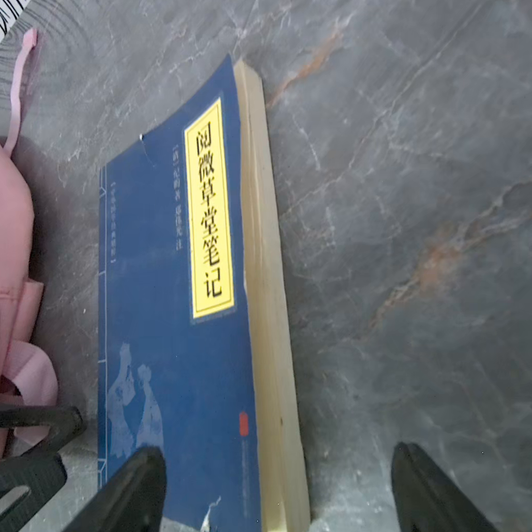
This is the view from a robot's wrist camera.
**Question:** Euclidean distance, fingertips → the book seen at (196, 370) (centimeters)?
**Answer:** 6.8

